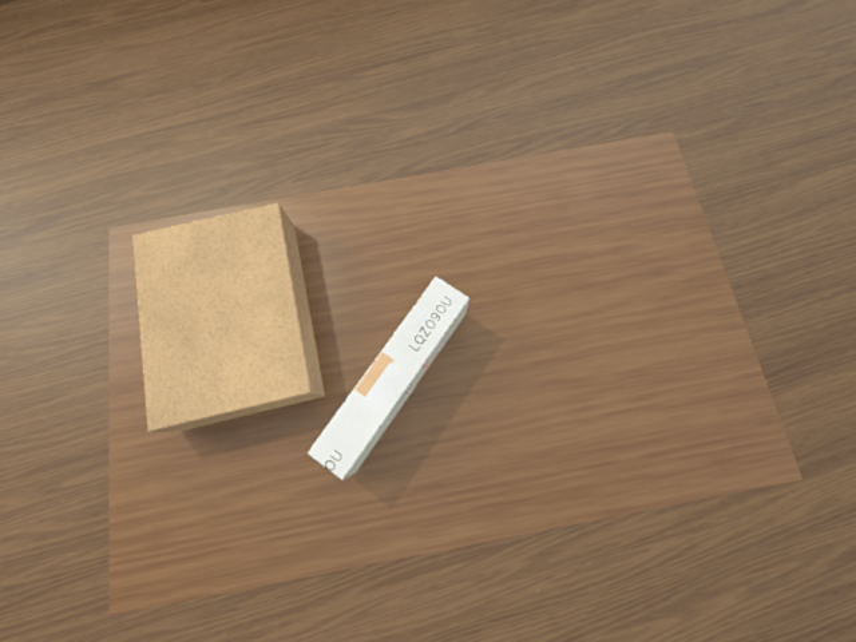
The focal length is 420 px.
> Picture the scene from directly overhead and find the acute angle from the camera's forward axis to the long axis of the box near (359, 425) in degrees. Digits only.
38
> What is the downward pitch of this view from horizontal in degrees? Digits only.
76
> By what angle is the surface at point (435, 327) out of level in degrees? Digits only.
0
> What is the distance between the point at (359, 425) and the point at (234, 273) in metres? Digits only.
0.15
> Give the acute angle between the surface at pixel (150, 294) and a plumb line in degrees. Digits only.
90
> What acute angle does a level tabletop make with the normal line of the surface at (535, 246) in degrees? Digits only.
90
